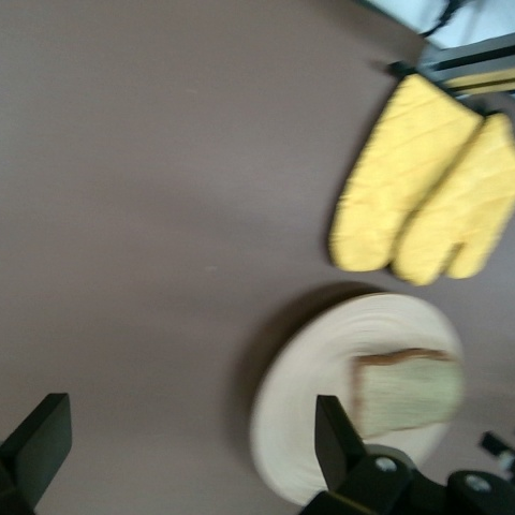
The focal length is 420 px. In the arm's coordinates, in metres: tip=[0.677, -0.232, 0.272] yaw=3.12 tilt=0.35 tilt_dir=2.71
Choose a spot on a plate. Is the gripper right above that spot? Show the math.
Plate: pixel (302, 408)
Where the gripper would land: (122, 267)
Error right in the image ≈ 0.206 m
Error up in the image ≈ -0.200 m
Image right, in the arm's axes = (cos(yaw), sin(yaw)) = (cos(3.12), sin(3.12)) = (-1.000, 0.022)
Image up, in the arm's axes = (-sin(yaw), cos(yaw)) = (-0.022, -1.000)
Move = error right · image right + error up · image up = 0.206 · (-1.000, 0.022) + (-0.200) · (-0.022, -1.000) = (-0.202, 0.205) m
Goal = tip + move = (0.677, -0.232) + (-0.202, 0.205) = (0.475, -0.027) m
Distance to move = √((-0.202)² + 0.205²) = 0.288 m
Lined up (within 0.02 m)? 0.288 ≥ 0.02, so no
